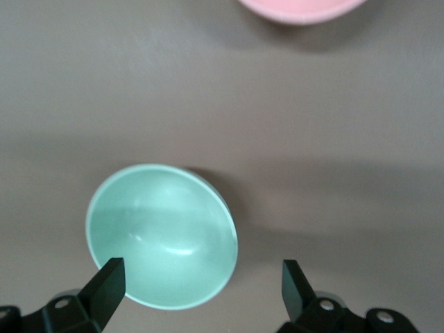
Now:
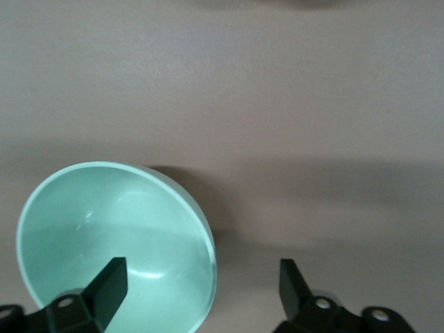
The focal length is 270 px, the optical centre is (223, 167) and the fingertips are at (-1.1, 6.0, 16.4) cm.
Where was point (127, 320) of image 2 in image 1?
[163, 287]
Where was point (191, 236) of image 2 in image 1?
[218, 221]
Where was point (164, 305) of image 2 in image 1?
[193, 275]
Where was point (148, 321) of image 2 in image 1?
[179, 287]
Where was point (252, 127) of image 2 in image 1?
[264, 138]
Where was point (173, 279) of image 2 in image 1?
[200, 255]
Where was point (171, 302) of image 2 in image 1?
[198, 272]
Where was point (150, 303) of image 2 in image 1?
[181, 274]
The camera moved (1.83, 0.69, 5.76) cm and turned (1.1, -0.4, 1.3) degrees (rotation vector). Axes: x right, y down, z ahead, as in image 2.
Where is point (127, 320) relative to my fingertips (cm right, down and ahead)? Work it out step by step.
Match in image 1: (163, 287)
Lens distortion: small
Without the rotation = (163, 287) rotated by (-1.1, 0.4, -1.3) degrees = (167, 294)
Disparity in x = 167 − 127 = 40 px
Pixels from centre = 167 − 223 = -56 px
Depth = (focal length × move right − pixels from centre × move ahead) ÷ disparity = (270 × 1.83 − (-56) × 5.76) ÷ 40 = (494.1 − (-322.56)) ÷ 40 = 816.66 ÷ 40 = 20.4 cm
Right of the camera ≈ -7.3 cm
Down from the camera ≈ 11.8 cm
Offset = (right, down, depth) − fingertips = (-7.3, 11.8, 20.4) − (-1.1, 6.0, 16.4) = (-6.2, 5.8, 4.0) cm
Is that point where the fingertips would close? no
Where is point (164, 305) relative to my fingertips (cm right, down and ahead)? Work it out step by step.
Match in image 1: (193, 275)
Lens distortion: small
Without the rotation = (193, 275) rotated by (-1.1, 0.4, -1.3) degrees = (197, 282)
Disparity in x = 197 − 164 = 33 px
Pixels from centre = 197 − 223 = -26 px
Depth = (focal length × move right − pixels from centre × move ahead) ÷ disparity = (270 × 1.83 − (-26) × 5.76) ÷ 33 = (494.1 − (-149.76)) ÷ 33 = 643.86 ÷ 33 = 19.5 cm
Right of the camera = (x − centre x) × depth ÷ focal length = (164 − 223) × 19.5 ÷ 270 = -4.3 cm
Down from the camera = (y − centre y) × depth ÷ focal length = (305 − 167) × 19.5 ÷ 270 = 10.0 cm
Offset = (right, down, depth) − fingertips = (-4.3, 10.0, 19.5) − (-1.1, 6.0, 16.4) = (-3.2, 4.0, 3.1) cm
Is that point where the fingertips would close? no
